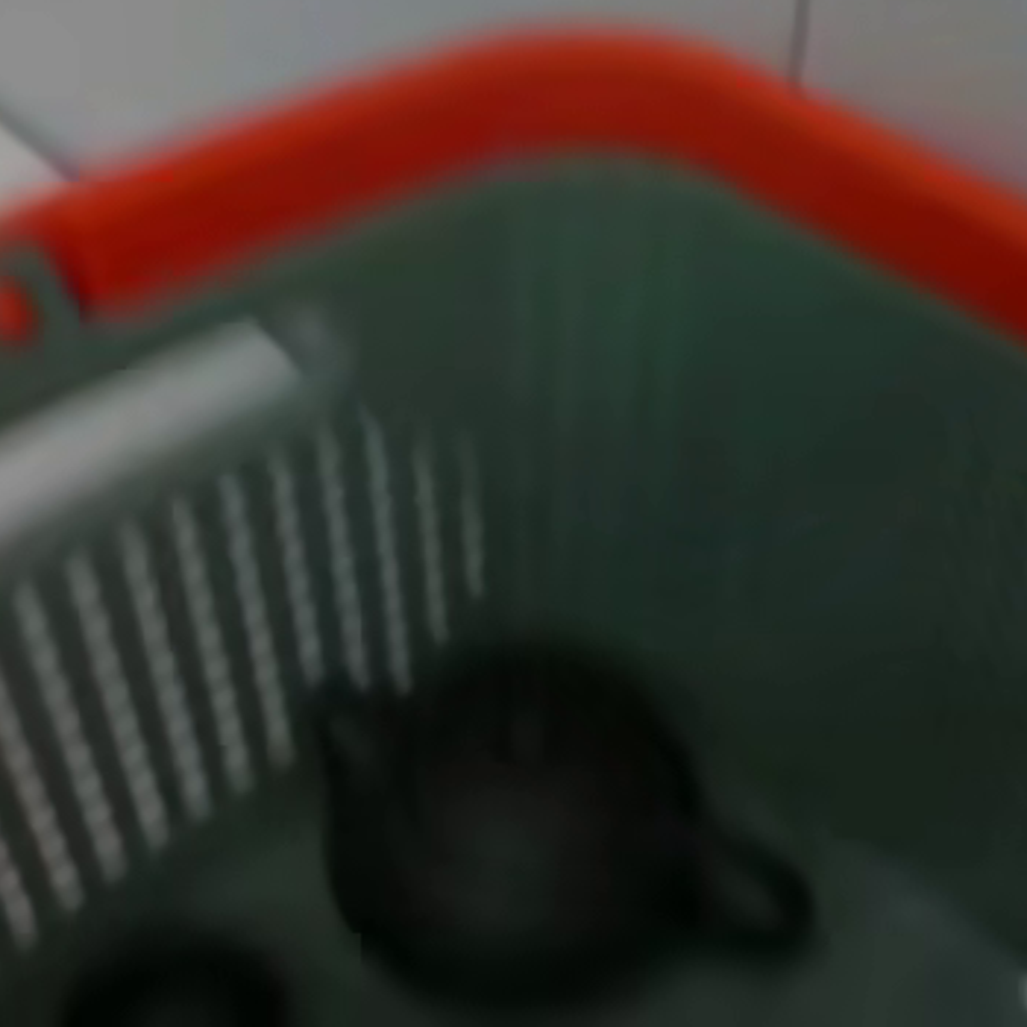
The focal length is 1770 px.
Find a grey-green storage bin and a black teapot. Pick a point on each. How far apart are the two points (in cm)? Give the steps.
Grey-green storage bin: at (582, 335), depth: about 36.2 cm
Black teapot: at (523, 837), depth: about 36.3 cm
Offset in the image plane: about 10.3 cm
Depth offset = 36.3 - 36.2 = 0.1 cm
Distance = sqrt(offset in the image plane^2 + depth offset^2) = sqrt(10.3^2 + 0.1^2) = 10.3 cm
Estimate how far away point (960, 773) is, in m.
0.39
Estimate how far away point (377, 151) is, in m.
0.31
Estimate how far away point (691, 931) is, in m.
0.40
